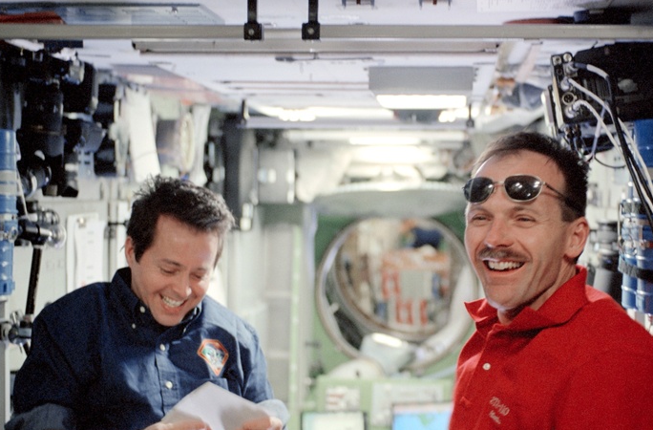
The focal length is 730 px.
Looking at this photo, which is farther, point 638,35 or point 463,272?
point 463,272

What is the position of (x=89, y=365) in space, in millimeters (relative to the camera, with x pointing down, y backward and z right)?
(490, -2381, -770)

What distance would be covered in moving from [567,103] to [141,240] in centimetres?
156

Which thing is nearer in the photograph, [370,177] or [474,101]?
[474,101]

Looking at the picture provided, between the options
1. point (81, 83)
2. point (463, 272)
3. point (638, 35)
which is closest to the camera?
point (638, 35)

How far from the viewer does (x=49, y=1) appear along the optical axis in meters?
2.61

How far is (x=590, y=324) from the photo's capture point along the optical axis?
1665 millimetres

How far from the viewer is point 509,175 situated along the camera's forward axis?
191 cm

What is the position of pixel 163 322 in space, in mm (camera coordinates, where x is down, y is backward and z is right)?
(361, -2450, -545)

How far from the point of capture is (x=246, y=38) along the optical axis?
7.46ft

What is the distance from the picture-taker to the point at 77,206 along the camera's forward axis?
12.7ft

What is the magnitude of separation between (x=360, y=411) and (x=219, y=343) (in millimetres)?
3887

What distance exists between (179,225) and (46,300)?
1.42 metres

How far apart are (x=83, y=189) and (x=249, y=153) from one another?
246 cm

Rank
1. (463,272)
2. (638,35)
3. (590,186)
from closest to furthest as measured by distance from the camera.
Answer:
(638,35) → (590,186) → (463,272)

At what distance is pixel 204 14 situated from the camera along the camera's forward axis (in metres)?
2.77

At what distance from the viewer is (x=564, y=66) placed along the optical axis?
2515 millimetres

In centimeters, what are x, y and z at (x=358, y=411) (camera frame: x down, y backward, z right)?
(170, -620, 28)

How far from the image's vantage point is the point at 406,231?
36.1 feet

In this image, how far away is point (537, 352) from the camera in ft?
5.58

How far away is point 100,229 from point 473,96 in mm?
2414

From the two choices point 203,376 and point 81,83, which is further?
point 81,83

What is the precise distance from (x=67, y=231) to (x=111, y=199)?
585 mm
